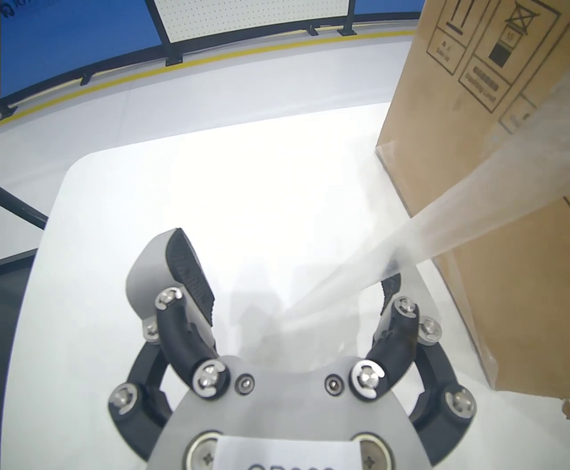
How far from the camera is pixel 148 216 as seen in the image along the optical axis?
212 mm

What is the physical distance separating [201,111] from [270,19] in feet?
3.473

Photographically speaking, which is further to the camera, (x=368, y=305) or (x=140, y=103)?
(x=140, y=103)

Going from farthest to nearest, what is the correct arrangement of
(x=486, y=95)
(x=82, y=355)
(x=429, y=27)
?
(x=82, y=355)
(x=429, y=27)
(x=486, y=95)

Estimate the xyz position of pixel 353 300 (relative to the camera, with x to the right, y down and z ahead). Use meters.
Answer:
(0.050, 0.052, 0.167)

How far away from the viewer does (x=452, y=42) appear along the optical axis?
0.112 metres

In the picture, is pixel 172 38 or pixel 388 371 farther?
pixel 172 38

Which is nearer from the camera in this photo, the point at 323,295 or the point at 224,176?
the point at 323,295

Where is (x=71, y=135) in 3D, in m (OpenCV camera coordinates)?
(-1.417, -0.640, 1.264)

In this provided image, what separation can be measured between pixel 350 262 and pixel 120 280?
20.4cm

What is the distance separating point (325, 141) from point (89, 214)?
10.77 inches

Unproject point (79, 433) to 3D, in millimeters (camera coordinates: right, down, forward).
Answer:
(-153, 143, 133)

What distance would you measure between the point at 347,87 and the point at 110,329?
1.732 meters

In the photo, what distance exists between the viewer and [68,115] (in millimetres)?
1364

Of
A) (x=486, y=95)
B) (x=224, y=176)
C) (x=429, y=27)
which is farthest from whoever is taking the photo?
(x=224, y=176)

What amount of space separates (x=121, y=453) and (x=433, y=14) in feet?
1.167

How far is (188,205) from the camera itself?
21.4 cm

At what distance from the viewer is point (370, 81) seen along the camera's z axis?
4.723ft

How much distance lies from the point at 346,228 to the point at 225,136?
18.4 cm

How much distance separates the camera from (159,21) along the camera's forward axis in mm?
1396

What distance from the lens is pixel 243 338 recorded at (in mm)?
158

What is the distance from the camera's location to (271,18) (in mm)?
1591

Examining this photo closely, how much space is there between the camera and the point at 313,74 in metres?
1.479
